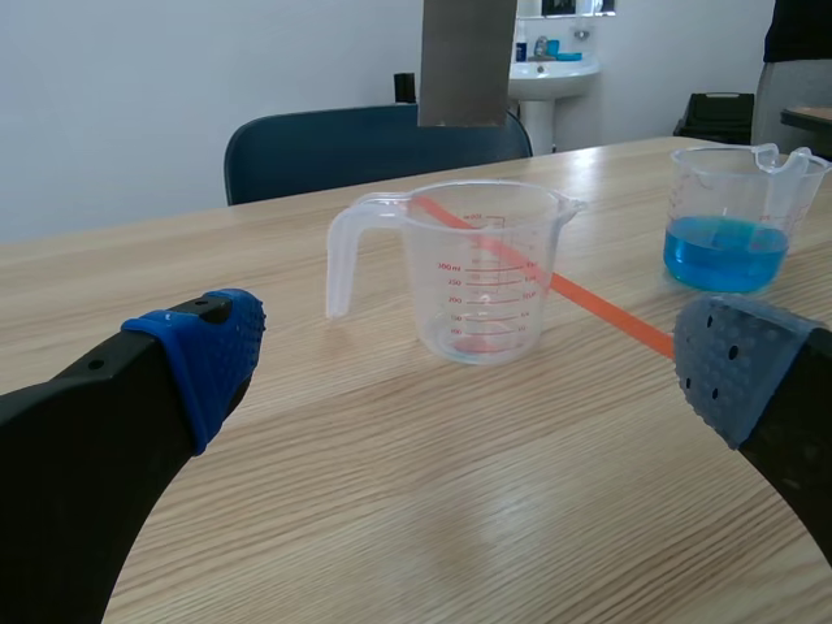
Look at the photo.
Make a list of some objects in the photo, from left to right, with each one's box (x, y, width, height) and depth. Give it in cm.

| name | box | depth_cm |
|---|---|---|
| dark blue chair | [225, 105, 307, 100] | 67.8 |
| clear plastic measuring cup | [326, 181, 255, 183] | 24.6 |
| white pedestal sink | [508, 58, 93, 97] | 228.1 |
| clear plastic measuring cup | [664, 144, 165, 148] | 32.2 |

